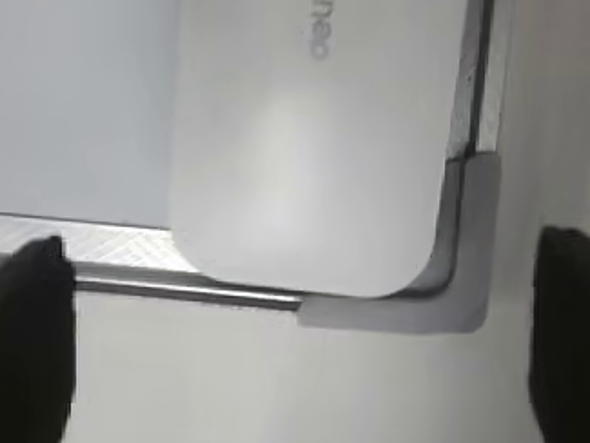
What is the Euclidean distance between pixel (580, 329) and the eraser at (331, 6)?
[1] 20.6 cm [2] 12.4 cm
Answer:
[2]
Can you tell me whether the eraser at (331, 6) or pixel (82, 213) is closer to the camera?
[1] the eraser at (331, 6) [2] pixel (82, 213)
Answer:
[1]
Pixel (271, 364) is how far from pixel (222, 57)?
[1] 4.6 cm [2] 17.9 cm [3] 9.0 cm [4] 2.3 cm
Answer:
[3]
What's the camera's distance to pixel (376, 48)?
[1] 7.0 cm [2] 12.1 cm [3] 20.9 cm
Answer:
[3]
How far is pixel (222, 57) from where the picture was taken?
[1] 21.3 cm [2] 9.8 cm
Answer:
[1]
